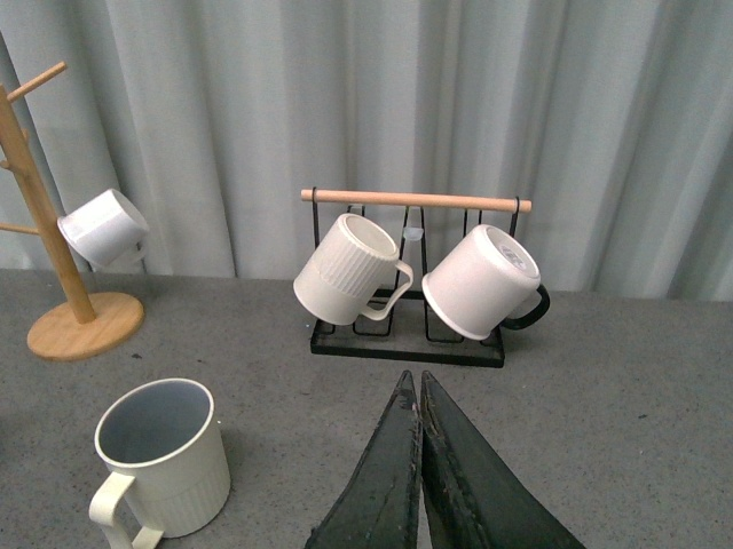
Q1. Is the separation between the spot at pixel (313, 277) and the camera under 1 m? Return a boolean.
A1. true

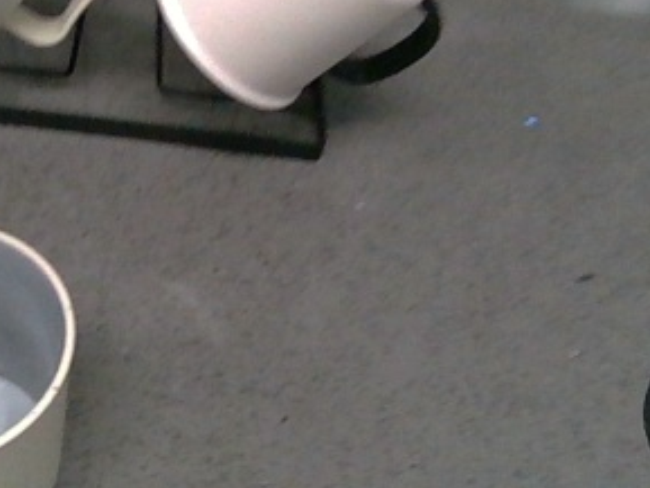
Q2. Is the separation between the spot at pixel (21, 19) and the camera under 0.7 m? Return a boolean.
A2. true

